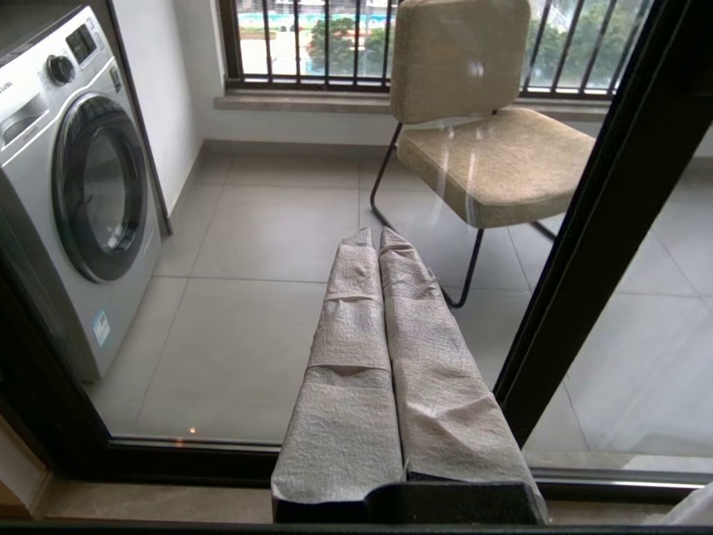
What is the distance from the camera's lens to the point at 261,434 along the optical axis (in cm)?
125.1

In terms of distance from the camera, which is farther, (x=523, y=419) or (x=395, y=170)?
(x=395, y=170)

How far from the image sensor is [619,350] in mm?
1520

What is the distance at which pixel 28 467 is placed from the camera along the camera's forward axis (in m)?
1.020

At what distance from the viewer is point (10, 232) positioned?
920 mm

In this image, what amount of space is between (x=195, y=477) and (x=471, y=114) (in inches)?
57.15

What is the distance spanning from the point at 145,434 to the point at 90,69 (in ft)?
3.020

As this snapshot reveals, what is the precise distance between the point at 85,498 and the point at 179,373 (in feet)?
1.266

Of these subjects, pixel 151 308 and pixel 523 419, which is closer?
pixel 523 419

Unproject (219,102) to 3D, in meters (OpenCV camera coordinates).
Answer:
(-0.564, -0.671, 1.993)

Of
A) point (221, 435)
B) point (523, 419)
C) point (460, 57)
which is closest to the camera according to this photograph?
point (523, 419)

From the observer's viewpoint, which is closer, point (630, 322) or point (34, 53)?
point (34, 53)

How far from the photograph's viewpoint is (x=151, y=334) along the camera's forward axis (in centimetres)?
145.4

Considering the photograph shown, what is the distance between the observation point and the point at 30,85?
96.3 cm

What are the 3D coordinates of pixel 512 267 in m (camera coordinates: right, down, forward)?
(0.553, 0.006, 1.760)

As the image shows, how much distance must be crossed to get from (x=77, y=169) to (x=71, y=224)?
129 mm

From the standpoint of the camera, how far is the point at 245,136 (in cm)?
211.4

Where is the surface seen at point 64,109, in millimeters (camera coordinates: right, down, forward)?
(-645, -348, 1055)

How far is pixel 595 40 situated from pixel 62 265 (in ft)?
6.724

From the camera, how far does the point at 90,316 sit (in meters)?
1.188

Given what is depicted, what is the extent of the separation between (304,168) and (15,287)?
1.410 m

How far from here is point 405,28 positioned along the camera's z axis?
59.67 inches

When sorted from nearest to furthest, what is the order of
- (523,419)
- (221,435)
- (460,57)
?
(523,419) < (221,435) < (460,57)
